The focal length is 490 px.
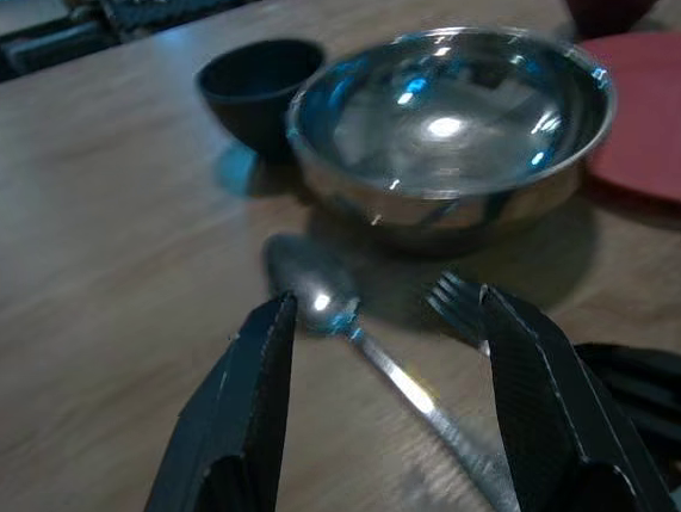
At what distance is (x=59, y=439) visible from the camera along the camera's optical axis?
0.21 metres

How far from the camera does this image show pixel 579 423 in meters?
0.07

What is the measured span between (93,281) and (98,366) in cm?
6.3

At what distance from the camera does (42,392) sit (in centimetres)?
23.1

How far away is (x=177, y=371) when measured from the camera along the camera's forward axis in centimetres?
22.7

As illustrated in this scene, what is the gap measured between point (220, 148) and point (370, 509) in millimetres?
277

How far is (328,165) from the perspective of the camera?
0.22m

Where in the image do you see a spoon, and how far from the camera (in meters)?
(322,297), 0.230 meters

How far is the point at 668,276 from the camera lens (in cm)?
21.9

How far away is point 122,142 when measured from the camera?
39.8 centimetres

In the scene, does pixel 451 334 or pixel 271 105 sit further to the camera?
pixel 271 105

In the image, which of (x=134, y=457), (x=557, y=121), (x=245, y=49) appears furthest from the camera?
(x=245, y=49)

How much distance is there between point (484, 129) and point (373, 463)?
0.20 m

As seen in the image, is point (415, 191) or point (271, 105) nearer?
point (415, 191)

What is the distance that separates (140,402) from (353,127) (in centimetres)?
18.5

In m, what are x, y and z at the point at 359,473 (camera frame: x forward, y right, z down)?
(0.180, 0.007, 0.080)

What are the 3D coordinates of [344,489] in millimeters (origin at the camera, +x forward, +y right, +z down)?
(176, 1, 84)

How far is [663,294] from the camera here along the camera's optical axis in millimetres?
212
